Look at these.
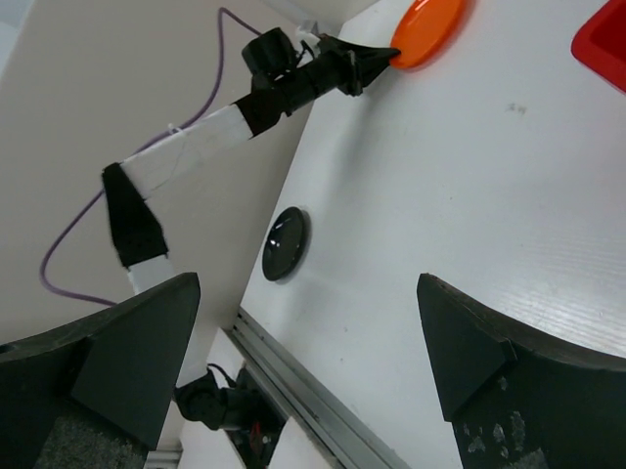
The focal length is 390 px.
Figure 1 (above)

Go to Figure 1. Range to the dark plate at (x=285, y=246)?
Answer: 748 mm
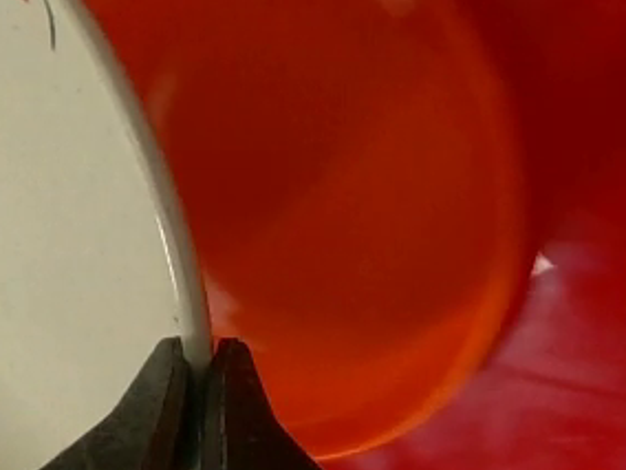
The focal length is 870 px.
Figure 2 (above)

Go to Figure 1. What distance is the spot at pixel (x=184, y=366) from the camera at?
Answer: 554 mm
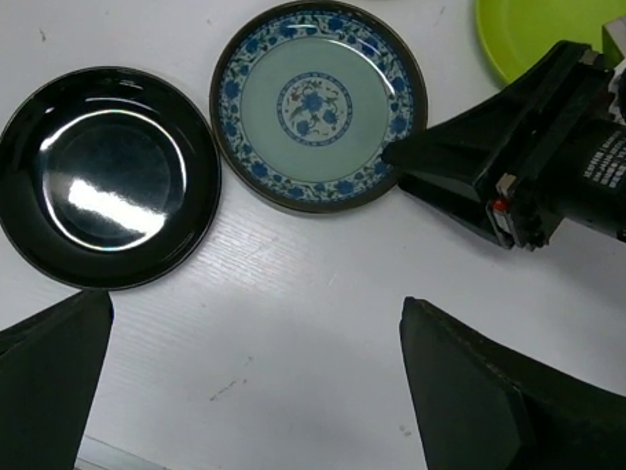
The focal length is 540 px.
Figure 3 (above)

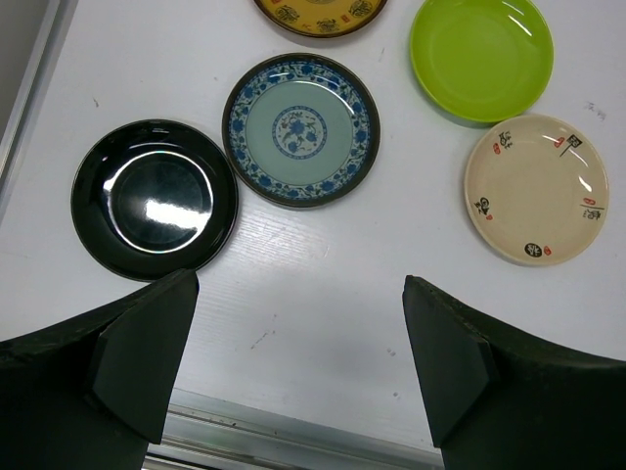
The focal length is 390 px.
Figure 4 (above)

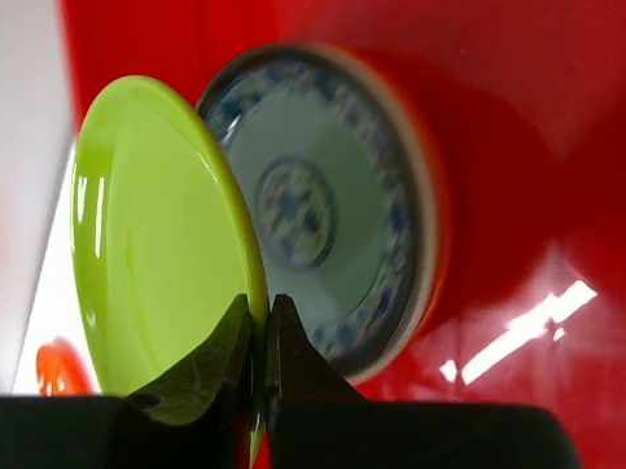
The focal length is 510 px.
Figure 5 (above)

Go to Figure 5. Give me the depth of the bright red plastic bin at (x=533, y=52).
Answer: 177 mm
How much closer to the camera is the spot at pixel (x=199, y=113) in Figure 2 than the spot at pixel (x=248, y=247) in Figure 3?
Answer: 141 mm
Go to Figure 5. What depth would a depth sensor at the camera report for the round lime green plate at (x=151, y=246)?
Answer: 200 mm
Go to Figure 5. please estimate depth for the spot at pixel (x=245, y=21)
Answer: 272 mm
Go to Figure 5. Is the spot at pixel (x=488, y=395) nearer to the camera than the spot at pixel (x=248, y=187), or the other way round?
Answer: the spot at pixel (x=488, y=395)
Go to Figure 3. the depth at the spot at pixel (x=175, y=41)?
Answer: 379 mm
